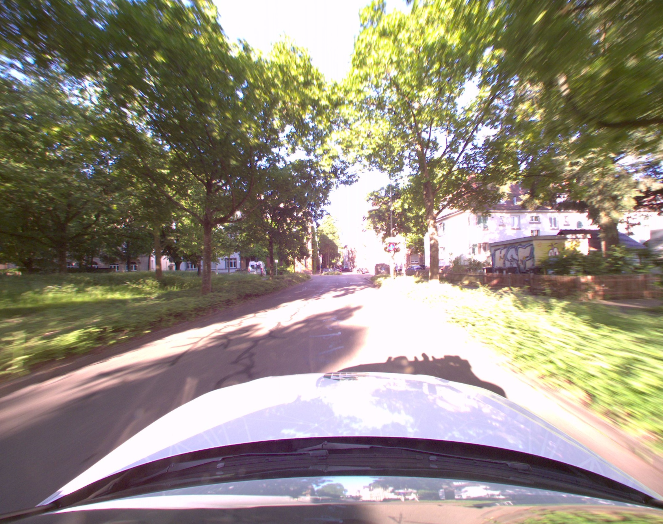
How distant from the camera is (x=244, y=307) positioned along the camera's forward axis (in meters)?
12.1

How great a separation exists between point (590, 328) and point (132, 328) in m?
8.55

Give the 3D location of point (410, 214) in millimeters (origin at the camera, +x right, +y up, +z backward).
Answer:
(6405, 3805, -22439)

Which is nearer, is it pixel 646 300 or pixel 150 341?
pixel 150 341

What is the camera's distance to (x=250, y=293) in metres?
14.2

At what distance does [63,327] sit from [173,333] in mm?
2215

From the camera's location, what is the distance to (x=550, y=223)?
28644 millimetres

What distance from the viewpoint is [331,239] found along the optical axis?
78.9 meters

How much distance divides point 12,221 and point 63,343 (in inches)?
919

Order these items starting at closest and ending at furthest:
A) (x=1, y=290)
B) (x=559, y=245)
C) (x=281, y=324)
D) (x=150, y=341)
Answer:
(x=150, y=341) → (x=281, y=324) → (x=1, y=290) → (x=559, y=245)

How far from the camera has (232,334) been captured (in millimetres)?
6916

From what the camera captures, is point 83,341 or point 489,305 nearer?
point 83,341

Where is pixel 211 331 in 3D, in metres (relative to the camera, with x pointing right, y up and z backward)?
(-3.09, -1.79, -7.39)

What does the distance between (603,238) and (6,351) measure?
18987 mm

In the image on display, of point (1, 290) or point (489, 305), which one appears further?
point (1, 290)

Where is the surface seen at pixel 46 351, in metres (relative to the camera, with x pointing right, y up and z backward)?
(-4.65, -1.44, -4.77)

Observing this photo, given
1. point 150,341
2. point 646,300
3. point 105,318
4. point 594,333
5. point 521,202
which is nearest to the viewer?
point 594,333

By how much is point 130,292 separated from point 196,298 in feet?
19.4

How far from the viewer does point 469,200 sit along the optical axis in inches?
510

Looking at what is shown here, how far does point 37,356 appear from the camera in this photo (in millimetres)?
4626

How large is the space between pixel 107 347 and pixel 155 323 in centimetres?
169

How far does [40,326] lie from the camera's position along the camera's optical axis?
5.67 meters

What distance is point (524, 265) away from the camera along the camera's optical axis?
16248mm
